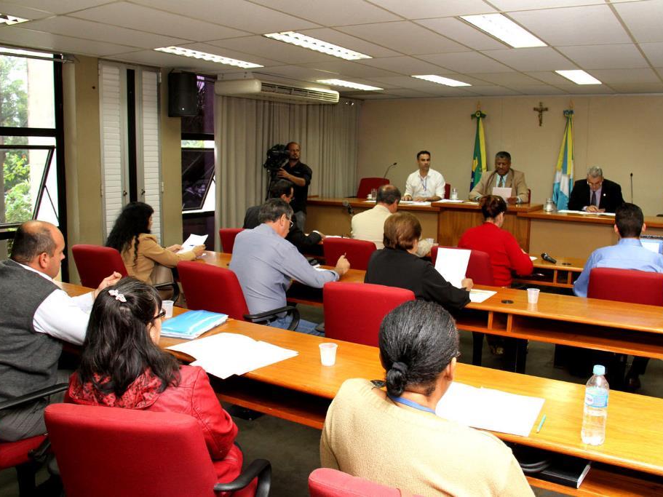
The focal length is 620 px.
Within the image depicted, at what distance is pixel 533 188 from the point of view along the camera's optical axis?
999 centimetres

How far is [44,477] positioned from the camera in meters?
2.94

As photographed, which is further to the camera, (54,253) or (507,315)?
(507,315)

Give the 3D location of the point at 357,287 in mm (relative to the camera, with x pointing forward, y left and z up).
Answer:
(3059, -130, -191)

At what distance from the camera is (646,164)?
909 cm

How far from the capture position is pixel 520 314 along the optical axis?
3.53 m

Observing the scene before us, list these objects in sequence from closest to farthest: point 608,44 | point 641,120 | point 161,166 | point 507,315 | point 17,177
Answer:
point 507,315
point 608,44
point 17,177
point 161,166
point 641,120

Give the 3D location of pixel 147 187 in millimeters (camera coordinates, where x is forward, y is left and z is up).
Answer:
(7223, 2151, 714)

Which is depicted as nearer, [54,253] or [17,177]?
[54,253]

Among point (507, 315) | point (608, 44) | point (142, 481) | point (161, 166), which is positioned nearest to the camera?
point (142, 481)

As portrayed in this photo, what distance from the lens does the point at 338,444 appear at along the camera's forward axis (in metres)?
1.53

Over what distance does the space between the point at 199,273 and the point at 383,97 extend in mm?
7574

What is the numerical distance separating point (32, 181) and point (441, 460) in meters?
6.12

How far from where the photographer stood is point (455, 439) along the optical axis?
4.34ft

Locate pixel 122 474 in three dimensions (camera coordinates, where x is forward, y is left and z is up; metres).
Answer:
(1.57, 0.53, -0.58)

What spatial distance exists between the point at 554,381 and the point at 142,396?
1.46 m

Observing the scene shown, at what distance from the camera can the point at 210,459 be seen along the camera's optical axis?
165cm

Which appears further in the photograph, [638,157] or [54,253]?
[638,157]

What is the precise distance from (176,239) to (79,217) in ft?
4.56

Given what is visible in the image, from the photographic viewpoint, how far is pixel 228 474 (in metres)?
1.85

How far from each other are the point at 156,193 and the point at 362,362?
17.9ft

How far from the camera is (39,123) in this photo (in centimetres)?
628

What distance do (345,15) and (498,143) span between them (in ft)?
21.2
